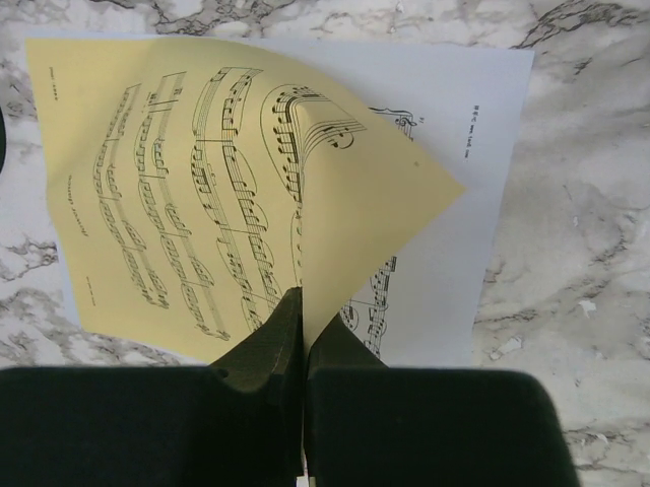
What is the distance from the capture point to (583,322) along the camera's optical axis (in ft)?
0.65

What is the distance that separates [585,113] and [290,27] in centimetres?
14.3

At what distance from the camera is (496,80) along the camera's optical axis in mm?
178

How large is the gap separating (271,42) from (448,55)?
3.50 inches

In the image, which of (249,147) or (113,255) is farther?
(113,255)

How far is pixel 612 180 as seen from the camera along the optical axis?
0.576 feet

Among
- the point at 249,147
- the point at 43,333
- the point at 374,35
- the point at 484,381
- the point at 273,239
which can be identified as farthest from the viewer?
the point at 43,333

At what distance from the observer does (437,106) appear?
0.619ft

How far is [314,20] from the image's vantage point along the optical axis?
194 millimetres

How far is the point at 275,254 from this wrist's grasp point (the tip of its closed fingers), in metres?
0.09

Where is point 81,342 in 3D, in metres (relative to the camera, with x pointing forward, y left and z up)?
(0.320, 0.200, -0.076)

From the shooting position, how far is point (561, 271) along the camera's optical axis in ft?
0.63

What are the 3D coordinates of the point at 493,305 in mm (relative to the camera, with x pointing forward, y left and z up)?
(208, -87, -30)

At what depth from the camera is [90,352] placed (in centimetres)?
32.0

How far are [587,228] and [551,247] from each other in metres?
0.02

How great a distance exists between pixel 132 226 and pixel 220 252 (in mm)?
68

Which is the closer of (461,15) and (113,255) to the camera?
(461,15)

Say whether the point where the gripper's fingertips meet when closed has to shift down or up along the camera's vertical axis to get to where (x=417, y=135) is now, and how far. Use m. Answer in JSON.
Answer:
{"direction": "up", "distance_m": 0.074}

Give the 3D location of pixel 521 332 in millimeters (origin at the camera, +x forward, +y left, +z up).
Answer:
(208, -102, -44)

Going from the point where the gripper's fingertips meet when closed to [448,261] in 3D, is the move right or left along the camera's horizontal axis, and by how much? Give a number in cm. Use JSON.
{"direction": "right", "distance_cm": 7.0}

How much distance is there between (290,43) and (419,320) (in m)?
0.16

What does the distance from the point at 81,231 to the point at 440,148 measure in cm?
25.0

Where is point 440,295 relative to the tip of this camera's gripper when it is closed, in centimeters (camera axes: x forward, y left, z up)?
(6.6, -6.7, -0.7)

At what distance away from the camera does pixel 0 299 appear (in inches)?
13.25

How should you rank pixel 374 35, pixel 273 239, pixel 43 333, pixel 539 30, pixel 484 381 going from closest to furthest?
1. pixel 484 381
2. pixel 539 30
3. pixel 374 35
4. pixel 273 239
5. pixel 43 333

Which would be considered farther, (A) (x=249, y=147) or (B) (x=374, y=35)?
(A) (x=249, y=147)

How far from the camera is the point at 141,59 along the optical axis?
0.23m
